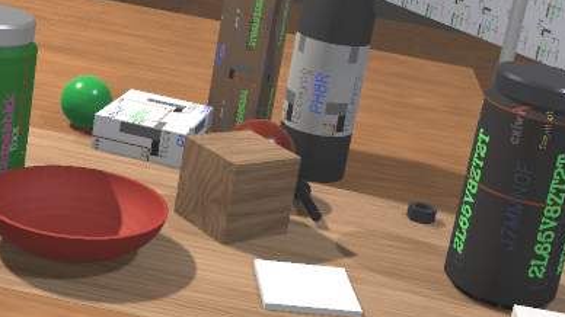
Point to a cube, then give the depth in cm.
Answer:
(236, 185), 68.4 cm

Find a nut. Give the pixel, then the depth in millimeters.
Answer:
(421,213), 794 millimeters

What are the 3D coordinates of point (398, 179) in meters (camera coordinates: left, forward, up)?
(-0.098, 0.887, -0.018)

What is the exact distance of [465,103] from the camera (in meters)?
1.180

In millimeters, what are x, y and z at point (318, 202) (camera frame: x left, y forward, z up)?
(-27, 801, -34)

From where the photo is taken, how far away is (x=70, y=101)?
2.796 feet

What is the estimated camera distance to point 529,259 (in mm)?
660

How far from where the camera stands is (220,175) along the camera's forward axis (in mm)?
691

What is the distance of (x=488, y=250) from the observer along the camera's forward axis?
0.664m

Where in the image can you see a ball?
[85, 99]

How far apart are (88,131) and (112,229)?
0.206m

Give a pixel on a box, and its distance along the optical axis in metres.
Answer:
(254, 19), 0.865 metres

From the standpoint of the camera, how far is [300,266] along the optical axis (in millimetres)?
675

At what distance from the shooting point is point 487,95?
0.663 m

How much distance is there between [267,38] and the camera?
2.839 ft
